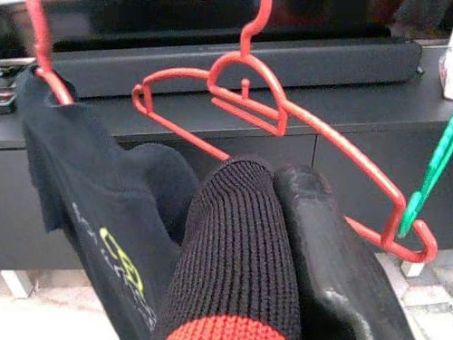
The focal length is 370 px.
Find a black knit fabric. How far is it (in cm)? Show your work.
Location: (235, 271)
Endpoints: (175, 273), (298, 310)
Apparent span = sqrt((298 - 175)^2 + (310 - 273)^2) = 128 px
Physical span: about 2.2 cm
Distance = focal length * physical span / apparent span = 370 * 2.2 / 128 = 6.4 cm
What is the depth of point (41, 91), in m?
0.28
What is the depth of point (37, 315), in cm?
104.6
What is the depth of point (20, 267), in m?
0.85
